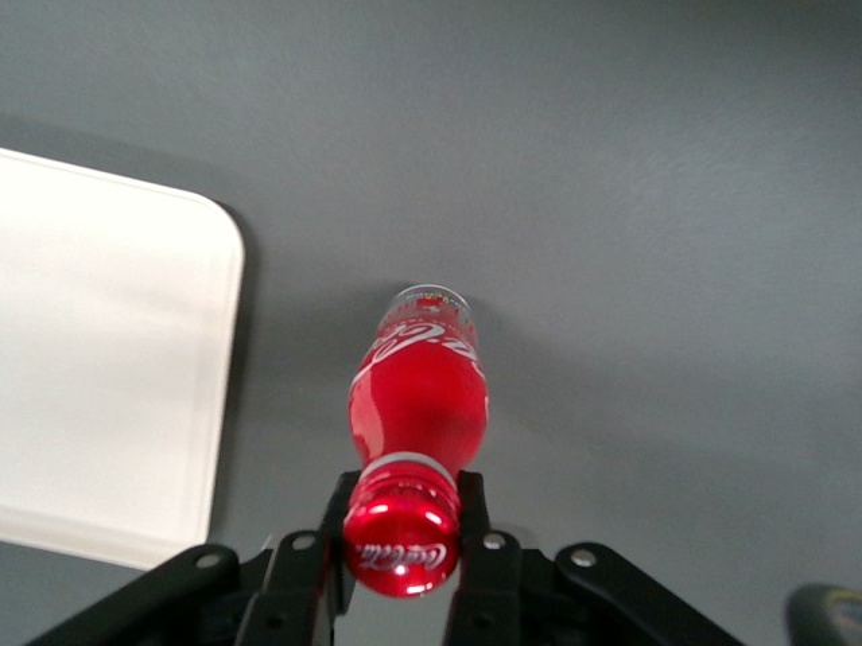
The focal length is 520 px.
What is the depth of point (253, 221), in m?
0.32
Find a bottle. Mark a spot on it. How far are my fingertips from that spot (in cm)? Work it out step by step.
Where the fingertips would meet: at (404, 501), depth: about 15.5 cm
Bottle: at (418, 409), depth: about 16.0 cm
Forward = object depth - fingertip depth = 16.0 - 15.5 = 0.5 cm
Right of the fingertips: about 0.4 cm
Down from the fingertips: about -2.7 cm
Distance = sqrt(forward^2 + right^2 + down^2) = sqrt(0.5^2 + 0.4^2 + (-2.7)^2) = 2.8 cm
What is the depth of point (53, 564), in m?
0.38
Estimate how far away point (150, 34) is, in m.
0.29
